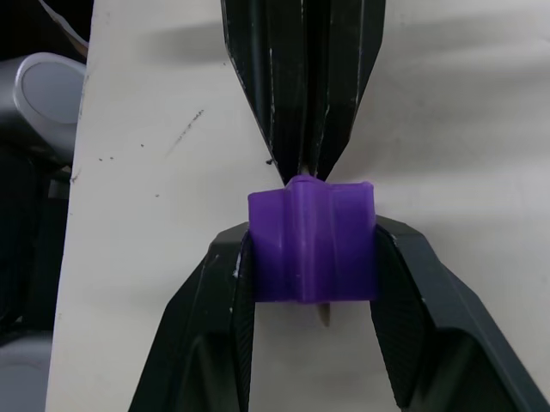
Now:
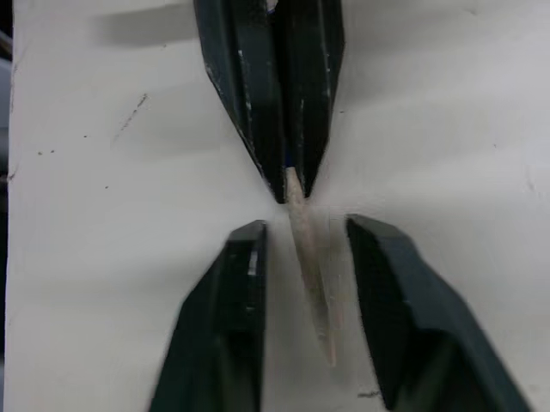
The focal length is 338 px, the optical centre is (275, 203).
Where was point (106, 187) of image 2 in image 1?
[157, 197]
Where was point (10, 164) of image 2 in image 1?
[74, 167]
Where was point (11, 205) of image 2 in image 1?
[72, 206]
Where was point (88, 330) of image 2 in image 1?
[128, 331]
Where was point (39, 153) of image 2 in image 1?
[100, 159]
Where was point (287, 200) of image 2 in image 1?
moved
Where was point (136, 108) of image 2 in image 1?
[190, 123]
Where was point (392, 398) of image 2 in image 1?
on the gripper
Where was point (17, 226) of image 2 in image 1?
[75, 225]
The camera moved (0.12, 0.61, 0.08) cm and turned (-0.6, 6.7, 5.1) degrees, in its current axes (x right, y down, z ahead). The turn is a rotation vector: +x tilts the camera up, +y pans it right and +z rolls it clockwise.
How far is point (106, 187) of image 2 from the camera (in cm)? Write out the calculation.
In image 1: (157, 197)
Lens distortion: small
Corrected for the turn = (157, 197) rotated by (0.6, -6.7, -5.1) degrees = (110, 206)
Shift in y = 206 - 187 = 19 px
Pixels from centre = 206 - 203 = 3 px
Depth = (focal length * move down - pixels from centre * move ahead) / shift = (338 * 0.61 - 3 * 0.08) / 19 = (206.18 - 0.24) / 19 = 205.94 / 19 = 10.8 cm
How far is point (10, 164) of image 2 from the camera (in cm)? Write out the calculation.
In image 1: (74, 167)
Lens distortion: small
Corrected for the turn = (74, 167) rotated by (0.6, -6.7, -5.1) degrees = (13, 182)
Shift in y = 182 - 164 = 18 px
Pixels from centre = 182 - 203 = -21 px
Depth = (focal length * move down - pixels from centre * move ahead) / shift = (338 * 0.61 - (-21) * 0.08) / 18 = (206.18 - (-1.68)) / 18 = 207.86 / 18 = 11.5 cm
